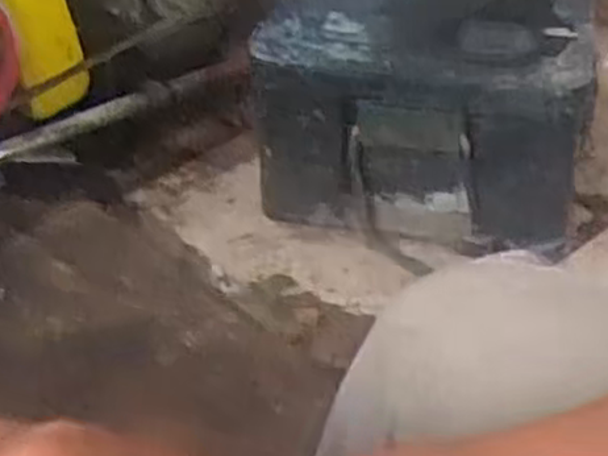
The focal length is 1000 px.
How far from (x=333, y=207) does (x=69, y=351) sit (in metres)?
0.366

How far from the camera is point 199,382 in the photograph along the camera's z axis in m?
0.942

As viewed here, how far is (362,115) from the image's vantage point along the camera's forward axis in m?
1.119

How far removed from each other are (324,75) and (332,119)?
64 millimetres

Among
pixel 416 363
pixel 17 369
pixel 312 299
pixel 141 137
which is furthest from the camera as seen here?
pixel 141 137

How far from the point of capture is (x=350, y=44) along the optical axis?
3.630 ft

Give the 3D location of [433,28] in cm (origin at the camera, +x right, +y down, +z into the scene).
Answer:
(14.4, -22.1, 111.6)

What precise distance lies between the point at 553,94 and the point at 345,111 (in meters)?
0.221

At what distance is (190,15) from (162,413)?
2.036 ft

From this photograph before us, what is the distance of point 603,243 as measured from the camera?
3.847 ft

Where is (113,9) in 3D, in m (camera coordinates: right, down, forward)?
(-0.235, -0.269, 1.221)

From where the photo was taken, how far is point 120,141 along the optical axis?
1.260 metres

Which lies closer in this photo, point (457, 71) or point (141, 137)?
point (457, 71)

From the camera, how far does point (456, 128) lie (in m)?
1.119

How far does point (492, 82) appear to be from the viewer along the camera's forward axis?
3.504ft

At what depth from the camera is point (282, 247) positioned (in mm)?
1199

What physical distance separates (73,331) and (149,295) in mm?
90

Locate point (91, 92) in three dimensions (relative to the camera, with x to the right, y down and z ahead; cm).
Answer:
(-26.3, -16.7, 122.7)

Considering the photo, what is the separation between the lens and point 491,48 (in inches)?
42.81

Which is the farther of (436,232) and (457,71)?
(436,232)

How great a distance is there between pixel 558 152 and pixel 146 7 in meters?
0.535

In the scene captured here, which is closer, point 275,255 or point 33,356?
point 33,356

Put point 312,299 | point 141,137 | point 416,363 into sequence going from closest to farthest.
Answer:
point 416,363, point 312,299, point 141,137
